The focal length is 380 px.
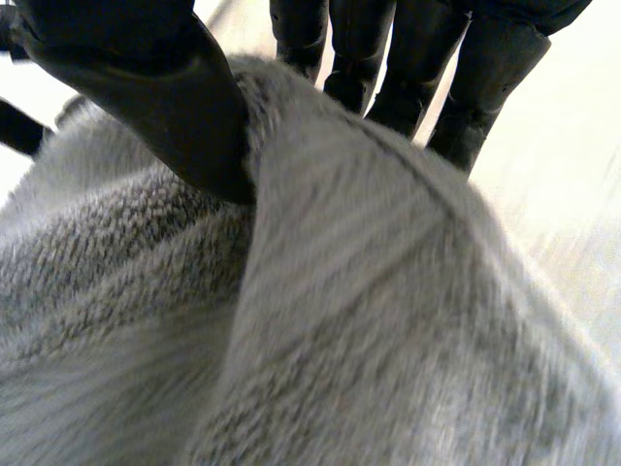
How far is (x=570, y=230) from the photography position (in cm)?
53.3

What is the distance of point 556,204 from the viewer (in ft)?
1.783

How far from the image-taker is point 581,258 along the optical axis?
522mm

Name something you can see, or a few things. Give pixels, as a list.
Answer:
- towel (341, 320)

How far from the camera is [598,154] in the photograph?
0.541m

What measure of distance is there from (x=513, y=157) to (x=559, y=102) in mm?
109

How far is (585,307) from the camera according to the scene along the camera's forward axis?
1.664 ft

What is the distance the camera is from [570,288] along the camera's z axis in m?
0.518

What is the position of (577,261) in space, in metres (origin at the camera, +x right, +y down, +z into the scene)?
(0.374, 0.044, 0.523)

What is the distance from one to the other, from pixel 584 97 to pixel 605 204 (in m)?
0.166

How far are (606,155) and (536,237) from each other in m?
0.151

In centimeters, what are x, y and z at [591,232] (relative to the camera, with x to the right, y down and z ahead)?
(39.4, 0.4, 52.5)

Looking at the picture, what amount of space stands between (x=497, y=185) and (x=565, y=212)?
0.097 m

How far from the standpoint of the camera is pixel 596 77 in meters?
0.563

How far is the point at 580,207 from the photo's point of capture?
53.3 cm
